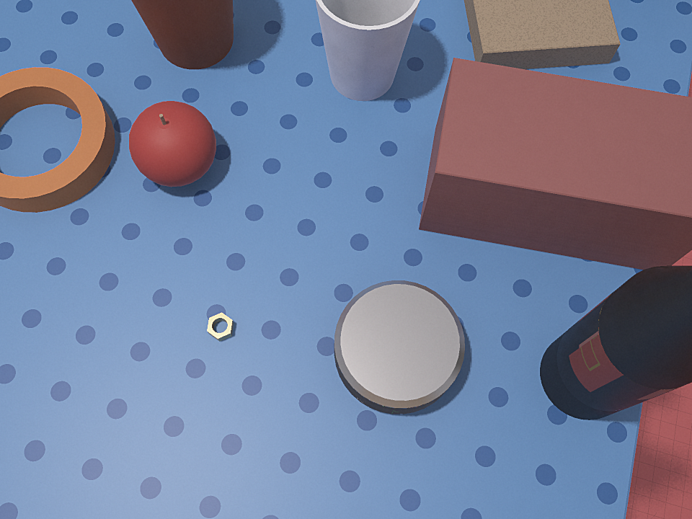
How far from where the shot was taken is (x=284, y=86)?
0.564 m

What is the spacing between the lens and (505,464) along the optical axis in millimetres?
465

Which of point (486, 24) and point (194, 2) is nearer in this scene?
point (194, 2)

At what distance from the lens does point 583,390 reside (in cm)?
42.4

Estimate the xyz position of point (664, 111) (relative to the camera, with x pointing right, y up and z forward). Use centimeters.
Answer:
(20.4, 9.5, 45.5)

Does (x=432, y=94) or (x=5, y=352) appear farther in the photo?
(x=432, y=94)

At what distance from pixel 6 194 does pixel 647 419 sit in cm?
115.2

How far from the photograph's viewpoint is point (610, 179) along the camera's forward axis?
43.7 cm

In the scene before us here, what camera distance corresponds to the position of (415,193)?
533mm

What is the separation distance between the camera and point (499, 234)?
504mm

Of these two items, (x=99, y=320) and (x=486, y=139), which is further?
(x=99, y=320)

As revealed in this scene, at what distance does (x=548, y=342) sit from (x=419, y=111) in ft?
0.667

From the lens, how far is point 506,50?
1.798 ft

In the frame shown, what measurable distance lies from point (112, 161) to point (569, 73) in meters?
0.366

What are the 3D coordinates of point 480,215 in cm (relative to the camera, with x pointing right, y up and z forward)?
(9.1, 3.0, 48.1)

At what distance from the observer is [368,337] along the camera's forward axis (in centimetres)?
45.7

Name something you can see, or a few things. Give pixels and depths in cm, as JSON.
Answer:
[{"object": "box", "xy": [561, 166], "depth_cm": 44.0}, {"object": "nut", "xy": [216, 320], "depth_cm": 49.1}]

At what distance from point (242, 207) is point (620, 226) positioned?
26.4 centimetres
